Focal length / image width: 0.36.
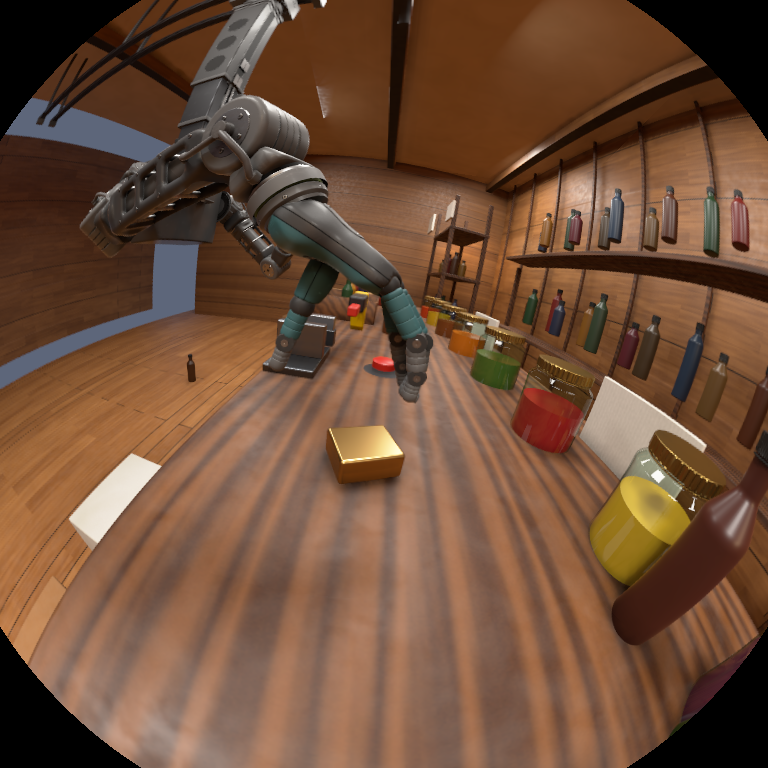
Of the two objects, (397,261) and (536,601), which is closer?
(536,601)

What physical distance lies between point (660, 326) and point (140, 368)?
4.669 metres

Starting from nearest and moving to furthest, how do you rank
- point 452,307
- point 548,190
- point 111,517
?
point 111,517, point 452,307, point 548,190

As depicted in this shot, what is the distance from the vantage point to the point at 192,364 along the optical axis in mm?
2059

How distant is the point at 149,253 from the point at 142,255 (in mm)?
236

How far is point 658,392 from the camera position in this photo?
1214mm

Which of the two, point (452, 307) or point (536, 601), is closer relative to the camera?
point (536, 601)

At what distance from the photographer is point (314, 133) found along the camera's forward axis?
2786mm

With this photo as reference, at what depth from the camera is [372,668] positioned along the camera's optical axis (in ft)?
0.425

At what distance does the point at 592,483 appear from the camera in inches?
15.43

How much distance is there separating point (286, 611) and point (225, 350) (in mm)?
3472

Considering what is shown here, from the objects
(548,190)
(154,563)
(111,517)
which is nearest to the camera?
(154,563)

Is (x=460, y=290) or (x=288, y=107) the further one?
(x=460, y=290)

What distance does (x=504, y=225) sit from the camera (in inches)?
159.89

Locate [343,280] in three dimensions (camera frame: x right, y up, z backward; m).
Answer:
(-0.708, 1.809, -4.521)

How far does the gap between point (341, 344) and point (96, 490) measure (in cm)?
116.8

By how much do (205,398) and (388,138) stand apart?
150.40 inches

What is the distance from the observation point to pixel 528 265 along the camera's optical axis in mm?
2291

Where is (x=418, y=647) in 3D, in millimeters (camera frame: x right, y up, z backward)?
(29, -219, -151)

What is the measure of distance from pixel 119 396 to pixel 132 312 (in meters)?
4.429

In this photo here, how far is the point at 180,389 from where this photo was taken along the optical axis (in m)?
1.953

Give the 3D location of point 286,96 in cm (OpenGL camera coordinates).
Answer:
(-113.5, 334.6, -176.1)

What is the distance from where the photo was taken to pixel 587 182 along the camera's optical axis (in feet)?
5.956
